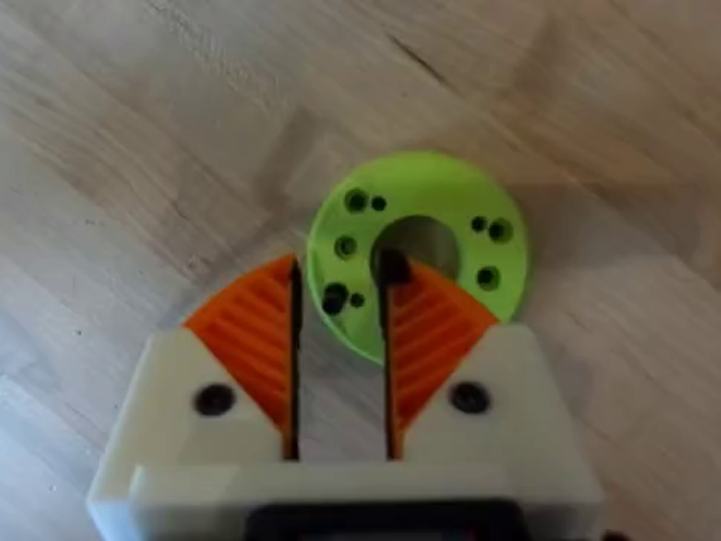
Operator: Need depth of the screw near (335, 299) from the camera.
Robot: 22.5 cm.
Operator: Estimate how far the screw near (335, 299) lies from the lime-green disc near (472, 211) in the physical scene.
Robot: 6.6 cm.
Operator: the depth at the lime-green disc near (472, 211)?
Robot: 22.4 cm.
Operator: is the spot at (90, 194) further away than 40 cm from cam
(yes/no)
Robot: No.
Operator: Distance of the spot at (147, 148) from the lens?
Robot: 24.2 cm.
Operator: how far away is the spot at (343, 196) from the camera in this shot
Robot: 22.3 cm.
